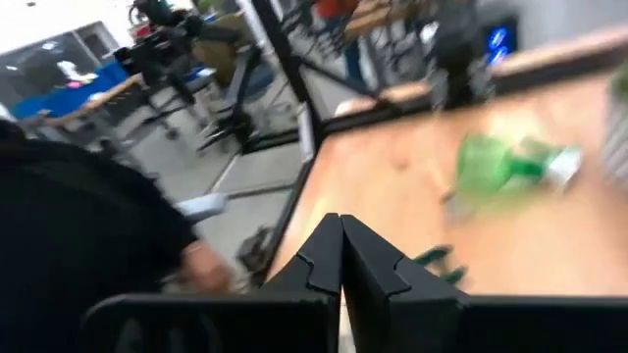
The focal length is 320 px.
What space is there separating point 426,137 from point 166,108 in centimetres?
374.9

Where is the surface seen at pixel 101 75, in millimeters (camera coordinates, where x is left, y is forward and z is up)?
(2123, 3186, 1013)

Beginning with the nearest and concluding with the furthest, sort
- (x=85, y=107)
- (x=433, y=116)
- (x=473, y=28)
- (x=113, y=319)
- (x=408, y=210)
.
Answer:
(x=113, y=319)
(x=408, y=210)
(x=473, y=28)
(x=433, y=116)
(x=85, y=107)

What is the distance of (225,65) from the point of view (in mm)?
3029

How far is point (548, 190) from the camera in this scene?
0.450 metres

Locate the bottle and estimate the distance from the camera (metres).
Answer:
(500,166), 0.457 metres

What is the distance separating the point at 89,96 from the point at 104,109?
0.689 feet

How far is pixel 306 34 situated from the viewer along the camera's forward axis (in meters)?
2.076

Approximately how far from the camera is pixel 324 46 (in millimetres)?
2100

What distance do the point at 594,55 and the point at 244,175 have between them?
7.792 ft

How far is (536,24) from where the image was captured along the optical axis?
2.711 m

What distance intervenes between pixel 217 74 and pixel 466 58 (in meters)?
2.802

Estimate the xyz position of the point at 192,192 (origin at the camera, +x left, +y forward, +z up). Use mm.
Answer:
(1061, 2829, -143)

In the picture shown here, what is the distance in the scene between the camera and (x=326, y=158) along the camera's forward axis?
0.769m

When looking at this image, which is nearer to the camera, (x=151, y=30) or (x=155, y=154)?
(x=151, y=30)

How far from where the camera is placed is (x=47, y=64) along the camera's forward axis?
3490 mm

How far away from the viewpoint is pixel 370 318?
0.071 metres

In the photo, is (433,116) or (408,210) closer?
(408,210)
